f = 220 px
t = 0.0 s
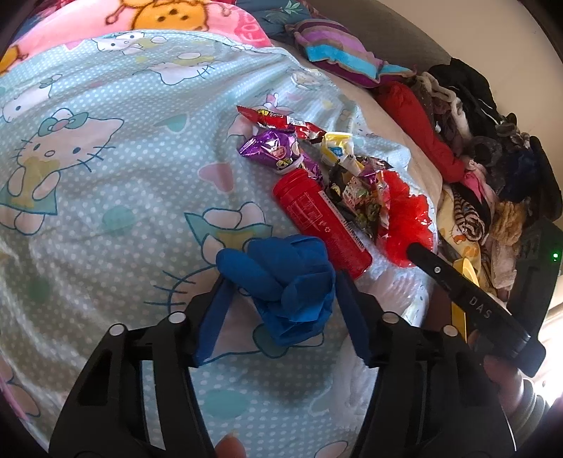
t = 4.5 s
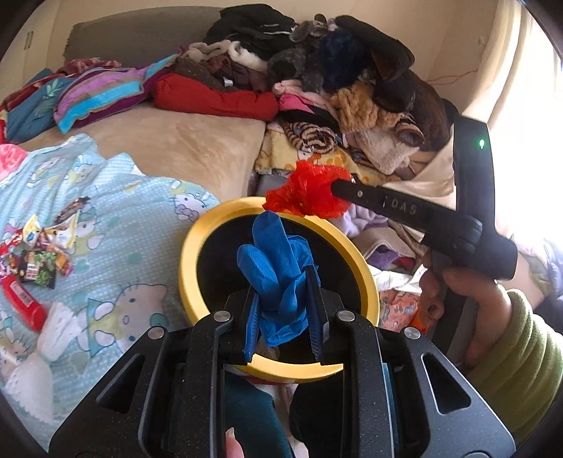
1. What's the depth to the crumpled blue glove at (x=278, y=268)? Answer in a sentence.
Measured from the camera, the crumpled blue glove at (x=278, y=268) is 106 millimeters away.
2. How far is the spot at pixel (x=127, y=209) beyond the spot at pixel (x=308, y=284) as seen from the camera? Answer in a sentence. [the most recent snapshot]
The spot at pixel (x=127, y=209) sits deeper in the scene than the spot at pixel (x=308, y=284), by 160 millimeters.
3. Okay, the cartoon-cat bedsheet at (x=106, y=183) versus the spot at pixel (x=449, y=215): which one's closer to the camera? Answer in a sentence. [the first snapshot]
Between the spot at pixel (x=449, y=215) and the cartoon-cat bedsheet at (x=106, y=183), the nearer to the camera turns out to be the cartoon-cat bedsheet at (x=106, y=183).
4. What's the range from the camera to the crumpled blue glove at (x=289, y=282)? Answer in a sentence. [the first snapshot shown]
The crumpled blue glove at (x=289, y=282) has a depth from the camera of 97 millimeters.
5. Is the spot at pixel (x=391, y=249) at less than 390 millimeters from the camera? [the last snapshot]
no
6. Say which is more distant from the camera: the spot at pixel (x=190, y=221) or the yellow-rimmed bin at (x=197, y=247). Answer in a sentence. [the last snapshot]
Out of the spot at pixel (x=190, y=221) and the yellow-rimmed bin at (x=197, y=247), the one further from the camera is the spot at pixel (x=190, y=221).
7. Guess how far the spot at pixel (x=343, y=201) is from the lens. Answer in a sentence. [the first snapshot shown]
Relative to the camera, the spot at pixel (x=343, y=201) sits at a depth of 177 millimeters.
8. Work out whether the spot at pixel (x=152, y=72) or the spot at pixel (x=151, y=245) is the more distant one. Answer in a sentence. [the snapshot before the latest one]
Comparing the spot at pixel (x=151, y=245) and the spot at pixel (x=152, y=72), the more distant object is the spot at pixel (x=152, y=72).
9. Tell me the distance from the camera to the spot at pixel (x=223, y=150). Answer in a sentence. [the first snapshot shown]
The camera is separated from the spot at pixel (x=223, y=150) by 163 millimeters.
